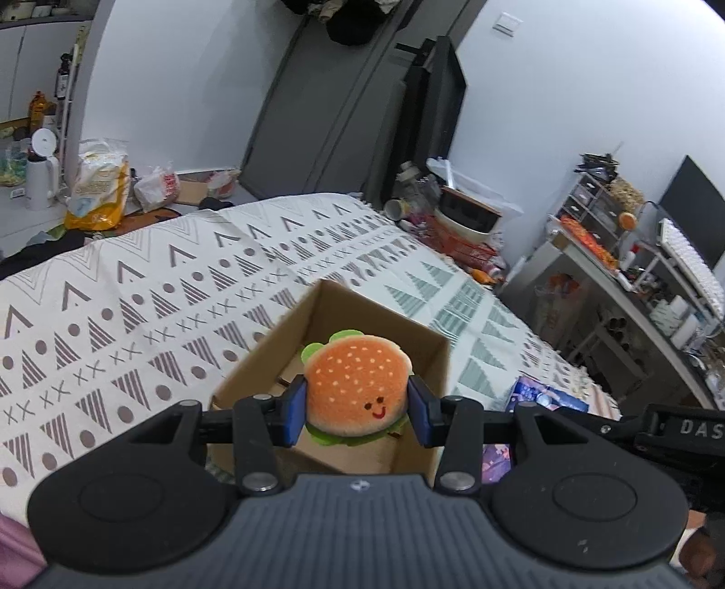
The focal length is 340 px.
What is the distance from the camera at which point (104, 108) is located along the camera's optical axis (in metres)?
0.777

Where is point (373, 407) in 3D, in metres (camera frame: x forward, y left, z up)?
(0.125, -0.006, -0.040)

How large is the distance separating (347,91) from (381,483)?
1.465m

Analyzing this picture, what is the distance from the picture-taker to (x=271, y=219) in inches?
22.55

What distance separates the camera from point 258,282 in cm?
43.1

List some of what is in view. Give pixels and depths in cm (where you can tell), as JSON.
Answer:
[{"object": "burger plush", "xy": [357, 385], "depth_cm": 12.8}, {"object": "cardboard box", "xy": [335, 325]}, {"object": "patterned blanket", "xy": [149, 290], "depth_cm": 34.2}, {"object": "blue pack", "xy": [539, 393]}]

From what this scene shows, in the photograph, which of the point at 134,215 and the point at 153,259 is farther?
the point at 134,215

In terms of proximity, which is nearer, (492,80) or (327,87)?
(492,80)

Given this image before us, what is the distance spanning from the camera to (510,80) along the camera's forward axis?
35.02 inches

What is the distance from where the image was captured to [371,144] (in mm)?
1240

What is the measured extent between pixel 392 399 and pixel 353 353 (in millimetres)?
25

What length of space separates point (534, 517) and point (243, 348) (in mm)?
348

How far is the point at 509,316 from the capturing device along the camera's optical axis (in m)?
0.679

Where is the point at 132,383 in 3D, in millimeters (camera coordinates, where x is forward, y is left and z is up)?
(256, 211, -75)

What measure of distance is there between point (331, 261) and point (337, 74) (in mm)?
1107

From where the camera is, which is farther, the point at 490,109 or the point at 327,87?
the point at 327,87

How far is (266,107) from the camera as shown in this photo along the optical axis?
4.666ft

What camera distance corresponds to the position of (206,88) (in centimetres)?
108.9
